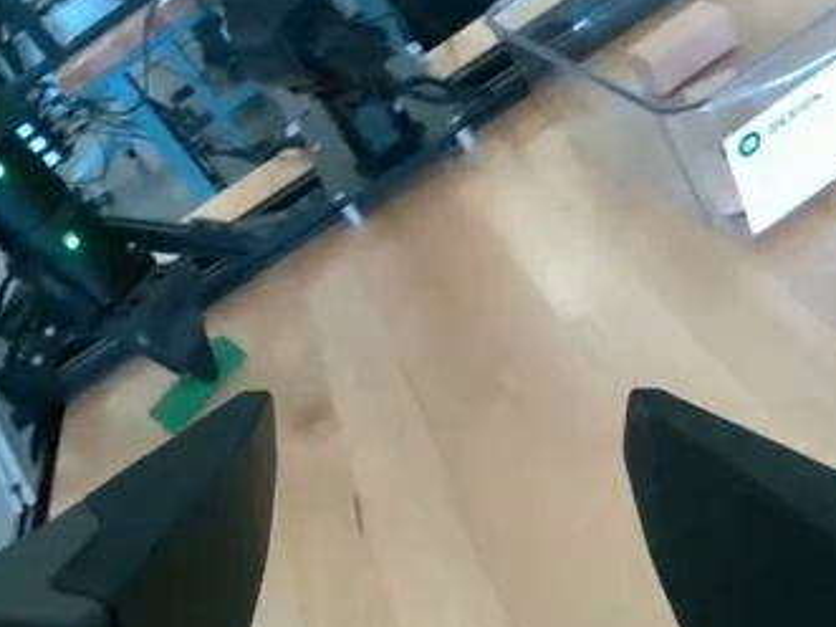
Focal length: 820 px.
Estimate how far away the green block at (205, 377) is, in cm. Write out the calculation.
Physical size: about 7.8 cm
Opposite edges: (162, 427), (236, 344)
Apparent size = sqrt((236 - 162)^2 + (427 - 344)^2) = 111 px
Distance from the camera = focal length * physical size / apparent size = 820 * 7.8 / 111 = 57.6 cm
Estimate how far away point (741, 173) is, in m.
0.376
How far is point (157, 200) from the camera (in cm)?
297.8
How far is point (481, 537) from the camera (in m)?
0.373
